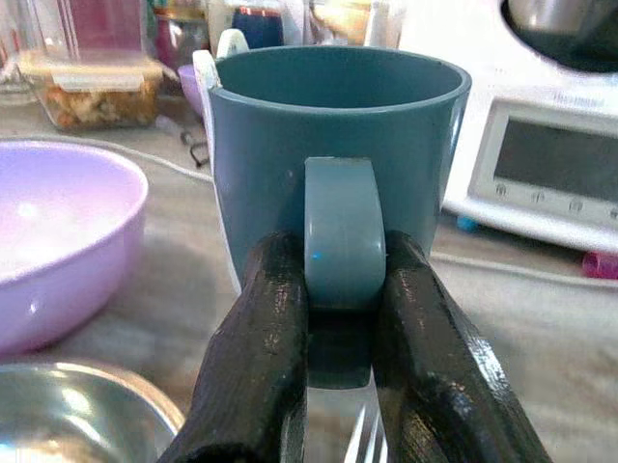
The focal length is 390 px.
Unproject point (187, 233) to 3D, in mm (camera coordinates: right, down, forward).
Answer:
(-84, 5, 272)

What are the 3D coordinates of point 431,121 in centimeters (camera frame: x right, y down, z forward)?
(3.0, -2.5, 9.4)

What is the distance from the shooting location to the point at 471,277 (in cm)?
25.0

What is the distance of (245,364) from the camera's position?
56 millimetres

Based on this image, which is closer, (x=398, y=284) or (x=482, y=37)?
(x=398, y=284)

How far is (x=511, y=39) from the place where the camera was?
0.299 metres

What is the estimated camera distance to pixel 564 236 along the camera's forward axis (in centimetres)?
26.4

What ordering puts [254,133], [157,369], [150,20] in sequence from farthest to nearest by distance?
[150,20] > [157,369] > [254,133]

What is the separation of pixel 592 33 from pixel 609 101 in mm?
62

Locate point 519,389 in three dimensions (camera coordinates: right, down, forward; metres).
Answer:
(0.097, 0.074, 0.177)

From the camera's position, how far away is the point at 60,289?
14.6cm

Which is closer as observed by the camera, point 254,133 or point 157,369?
point 254,133

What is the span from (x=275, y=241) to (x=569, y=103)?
28.0 cm

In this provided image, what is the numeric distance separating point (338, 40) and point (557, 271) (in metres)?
0.384

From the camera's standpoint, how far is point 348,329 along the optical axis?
7.7 cm

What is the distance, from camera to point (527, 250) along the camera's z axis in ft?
0.927

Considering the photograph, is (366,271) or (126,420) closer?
(366,271)

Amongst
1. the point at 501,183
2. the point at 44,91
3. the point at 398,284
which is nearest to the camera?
the point at 398,284

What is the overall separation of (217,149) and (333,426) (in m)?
0.106

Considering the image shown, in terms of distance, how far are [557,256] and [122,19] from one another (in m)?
0.526

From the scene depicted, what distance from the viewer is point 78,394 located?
130 mm

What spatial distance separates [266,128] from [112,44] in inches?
19.74

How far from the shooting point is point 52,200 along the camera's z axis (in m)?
0.220
